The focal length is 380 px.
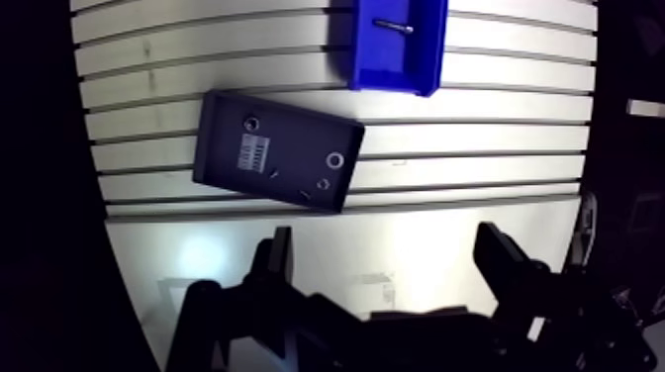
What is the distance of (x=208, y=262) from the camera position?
56.7 cm

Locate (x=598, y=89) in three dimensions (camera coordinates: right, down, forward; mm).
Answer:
(1335, -479, 1403)

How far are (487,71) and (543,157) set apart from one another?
175mm

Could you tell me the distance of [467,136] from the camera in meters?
0.510

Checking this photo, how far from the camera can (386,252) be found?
0.569 meters

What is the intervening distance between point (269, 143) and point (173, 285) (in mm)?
292

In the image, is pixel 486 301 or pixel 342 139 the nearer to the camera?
pixel 342 139

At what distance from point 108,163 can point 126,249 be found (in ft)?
0.474

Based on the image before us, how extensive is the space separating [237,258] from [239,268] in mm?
20

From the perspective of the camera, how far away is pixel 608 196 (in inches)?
63.72

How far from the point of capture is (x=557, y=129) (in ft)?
1.660

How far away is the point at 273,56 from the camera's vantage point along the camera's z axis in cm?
46.5

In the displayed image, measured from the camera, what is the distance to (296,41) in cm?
45.7

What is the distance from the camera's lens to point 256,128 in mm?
484

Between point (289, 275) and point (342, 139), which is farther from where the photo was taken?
point (342, 139)

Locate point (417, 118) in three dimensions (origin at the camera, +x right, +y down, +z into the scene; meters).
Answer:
(0.136, -0.099, 0.506)

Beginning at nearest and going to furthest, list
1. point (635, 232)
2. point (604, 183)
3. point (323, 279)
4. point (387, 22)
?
1. point (387, 22)
2. point (323, 279)
3. point (604, 183)
4. point (635, 232)
